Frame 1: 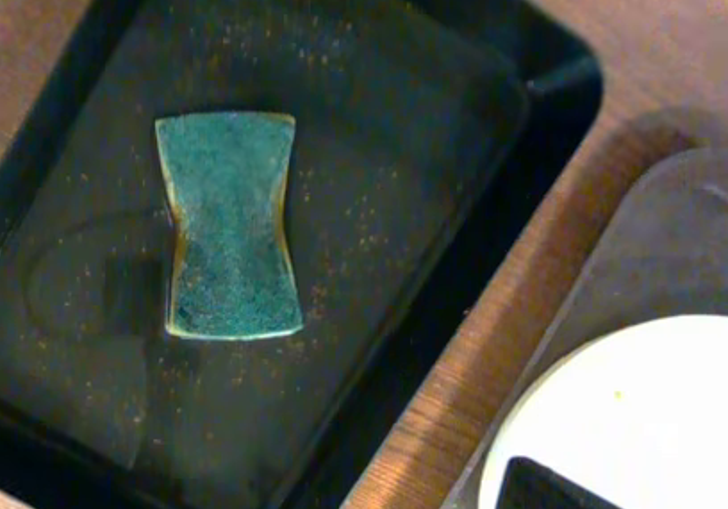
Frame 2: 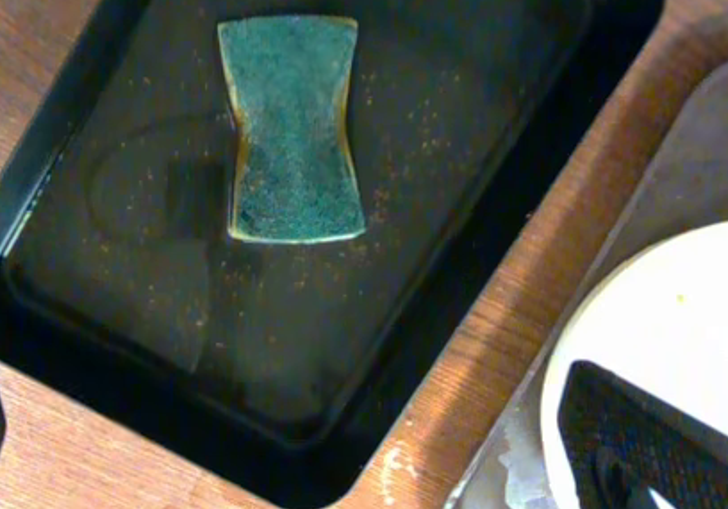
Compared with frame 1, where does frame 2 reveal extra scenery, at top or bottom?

Bottom

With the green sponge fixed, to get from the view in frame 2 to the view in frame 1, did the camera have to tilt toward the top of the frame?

Yes

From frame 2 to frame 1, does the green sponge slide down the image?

Yes

